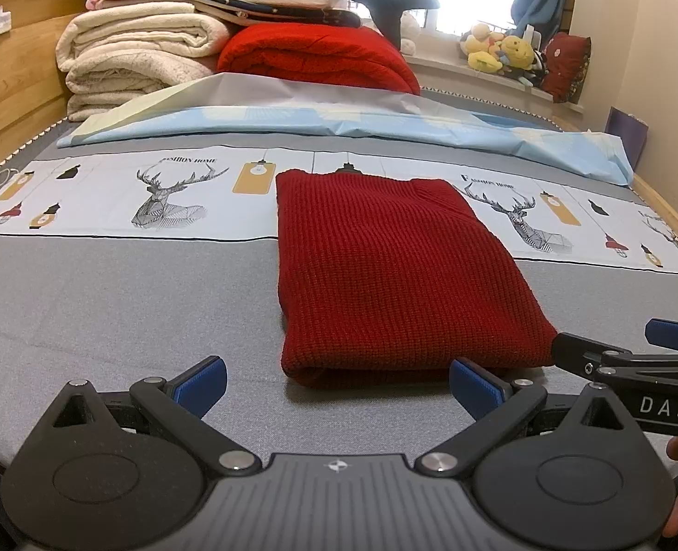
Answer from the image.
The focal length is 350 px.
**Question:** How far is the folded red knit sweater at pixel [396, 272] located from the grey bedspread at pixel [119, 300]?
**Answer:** Around 30.9cm

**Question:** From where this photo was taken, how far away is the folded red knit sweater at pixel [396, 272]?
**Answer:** Around 28.6cm

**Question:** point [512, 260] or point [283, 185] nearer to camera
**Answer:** Point [512, 260]

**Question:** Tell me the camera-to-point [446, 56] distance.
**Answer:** Around 135.2cm

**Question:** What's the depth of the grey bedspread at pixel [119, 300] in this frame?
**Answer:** Around 33.9cm

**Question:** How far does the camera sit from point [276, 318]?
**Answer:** Around 34.6cm

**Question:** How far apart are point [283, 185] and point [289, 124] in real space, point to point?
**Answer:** Around 40.2cm

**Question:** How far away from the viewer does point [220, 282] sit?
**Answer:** Around 37.6cm

